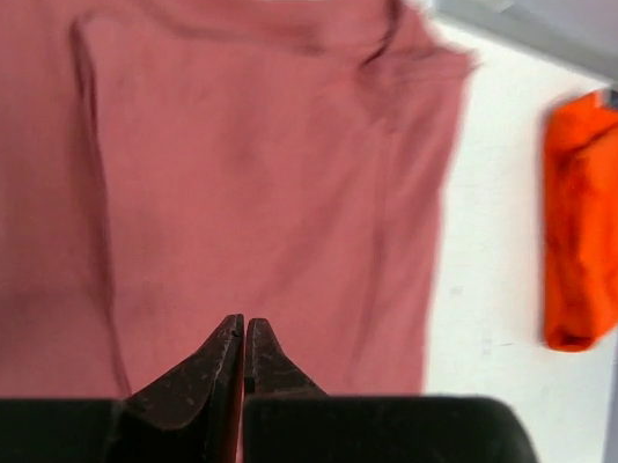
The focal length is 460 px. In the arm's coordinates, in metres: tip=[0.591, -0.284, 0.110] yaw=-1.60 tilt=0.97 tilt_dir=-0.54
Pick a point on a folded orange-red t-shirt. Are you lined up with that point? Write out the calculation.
Folded orange-red t-shirt: at (595, 226)
Going straight down, the gripper lands at: (159, 302)
Gap right in the image ≈ 0.370 m
Gap up in the image ≈ 0.041 m
Image right, in the arm's axes = (cos(yaw), sin(yaw)) = (cos(-1.60), sin(-1.60)) = (-0.029, -1.000)
Image up, in the arm's axes = (-sin(yaw), cos(yaw)) = (1.000, -0.029)
Move = gap right * image right + gap up * image up = 0.370 * (-0.029, -1.000) + 0.041 * (1.000, -0.029) = (0.030, -0.371) m
Goal = tip + move = (0.591, -0.284) + (0.030, -0.371) = (0.621, -0.655) m
Length of the move = sqrt(0.030^2 + (-0.371)^2) = 0.372 m
Lined up (within 0.02 m)? 0.372 >= 0.02, so no
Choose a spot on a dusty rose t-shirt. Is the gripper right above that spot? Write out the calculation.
Dusty rose t-shirt: at (225, 168)
Going straight down, the gripper lands at: (159, 302)
Gap right in the image ≈ 0.034 m
Gap up in the image ≈ 0.063 m
Image right, in the arm's axes = (cos(yaw), sin(yaw)) = (cos(-1.60), sin(-1.60)) = (-0.029, -1.000)
Image up, in the arm's axes = (-sin(yaw), cos(yaw)) = (1.000, -0.029)
Move = gap right * image right + gap up * image up = 0.034 * (-0.029, -1.000) + 0.063 * (1.000, -0.029) = (0.062, -0.036) m
Goal = tip + move = (0.591, -0.284) + (0.062, -0.036) = (0.653, -0.320) m
Length of the move = sqrt(0.062^2 + (-0.036)^2) = 0.072 m
Lined up (within 0.02 m)? 0.072 >= 0.02, so no
